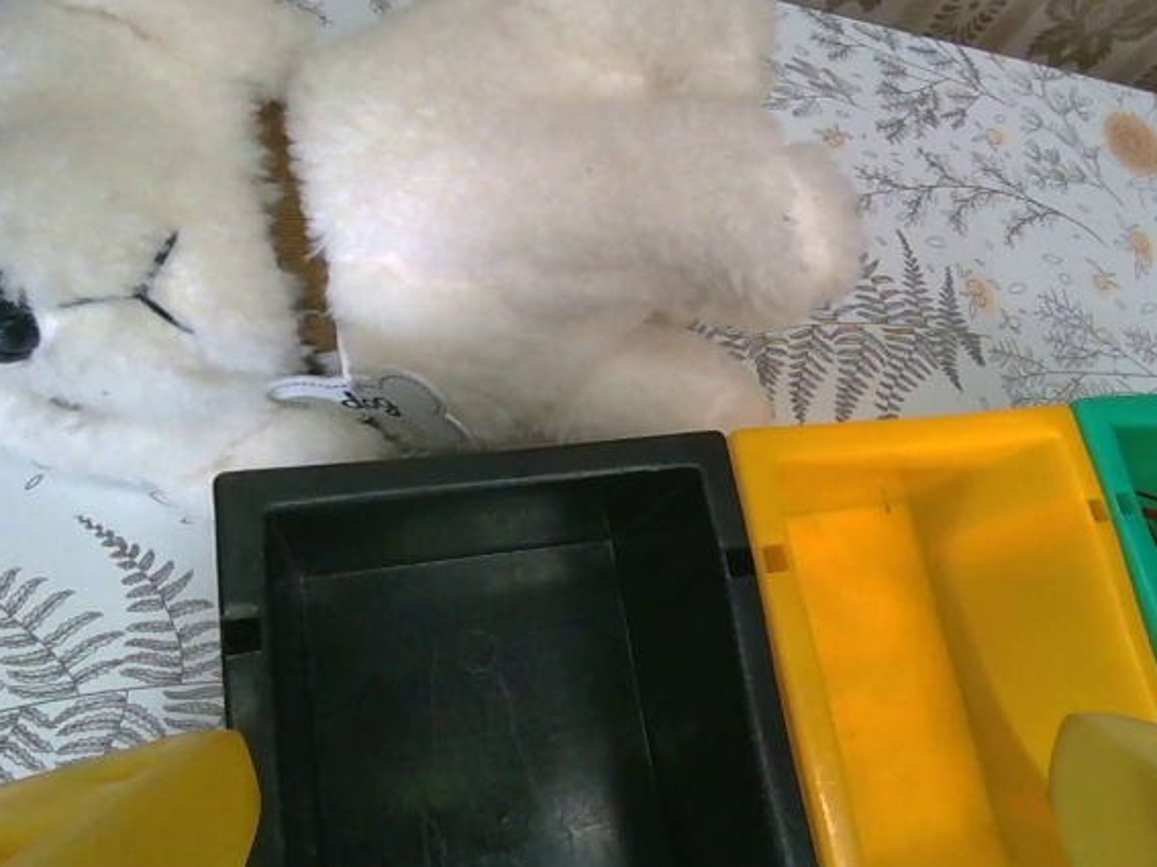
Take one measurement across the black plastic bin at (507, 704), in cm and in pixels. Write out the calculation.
True size ≈ 11.6 cm
Edge pixels: (233, 725), (775, 695)
Size in pixels = √((775 − 233)² + (725 − 695)²) = 543 px
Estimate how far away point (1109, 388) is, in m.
0.36
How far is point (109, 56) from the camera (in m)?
0.17
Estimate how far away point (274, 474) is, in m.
0.17
